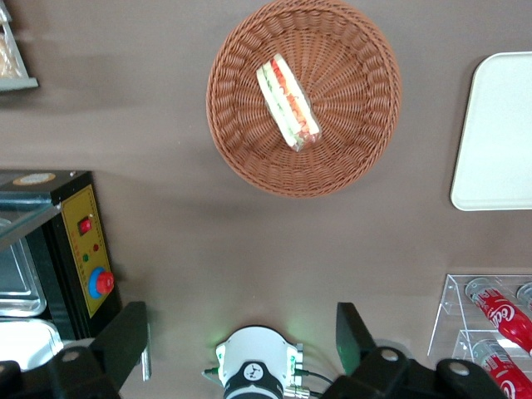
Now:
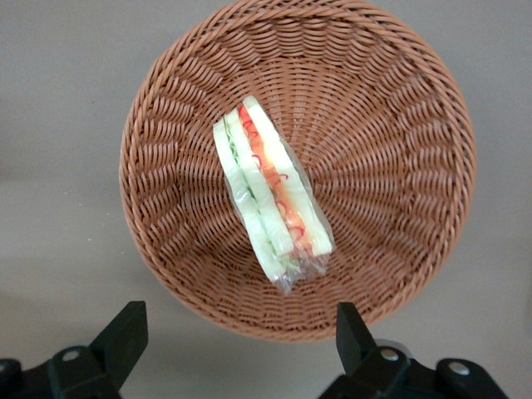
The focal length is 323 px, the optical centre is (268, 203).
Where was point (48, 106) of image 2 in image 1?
[158, 60]
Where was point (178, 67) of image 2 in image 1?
[240, 38]
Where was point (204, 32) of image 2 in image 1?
[254, 18]
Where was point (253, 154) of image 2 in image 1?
[280, 86]
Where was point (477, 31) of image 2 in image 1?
[411, 12]
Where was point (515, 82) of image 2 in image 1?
[434, 44]
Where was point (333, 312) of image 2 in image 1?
[323, 182]
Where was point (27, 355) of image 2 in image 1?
[141, 214]
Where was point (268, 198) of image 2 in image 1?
[288, 108]
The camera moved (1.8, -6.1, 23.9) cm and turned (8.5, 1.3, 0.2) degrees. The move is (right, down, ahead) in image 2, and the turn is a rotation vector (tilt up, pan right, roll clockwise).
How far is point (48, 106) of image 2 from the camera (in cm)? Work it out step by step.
Match in image 1: (158, 60)
Lens distortion: small
With the camera's turn undone = (158, 60) rotated by (-8.5, -1.3, -0.2) degrees = (155, 114)
Shift in x = 155 - 48 = 107 px
Pixels from centre = 155 - 268 = -113 px
Depth = (focal length × move right - pixels from centre × move ahead) / shift = (323 × 1.8 - (-113) × 23.9) / 107 = (581.4 - (-2700.7)) / 107 = 3282.1 / 107 = 30.7 cm
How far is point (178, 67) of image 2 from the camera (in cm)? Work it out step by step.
Match in image 1: (240, 38)
Lens distortion: small
With the camera's turn undone = (240, 38) rotated by (-8.5, -1.3, -0.2) degrees = (234, 94)
Shift in x = 234 - 178 = 56 px
Pixels from centre = 234 - 268 = -34 px
Depth = (focal length × move right - pixels from centre × move ahead) / shift = (323 × 1.8 - (-34) × 23.9) / 56 = (581.4 - (-812.6)) / 56 = 1394 / 56 = 24.9 cm
